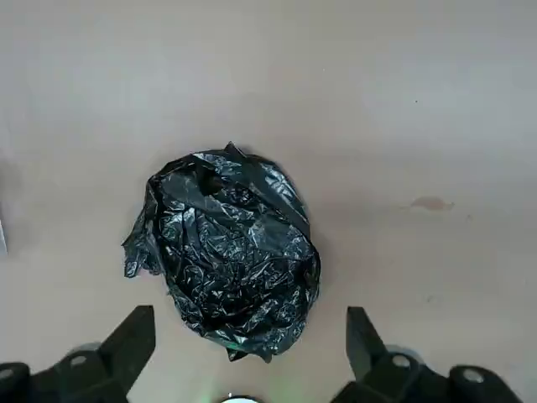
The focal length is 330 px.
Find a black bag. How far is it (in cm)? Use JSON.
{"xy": [245, 279], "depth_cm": 63.1}
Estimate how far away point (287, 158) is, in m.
0.585
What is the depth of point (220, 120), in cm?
56.3
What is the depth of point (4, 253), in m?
0.609
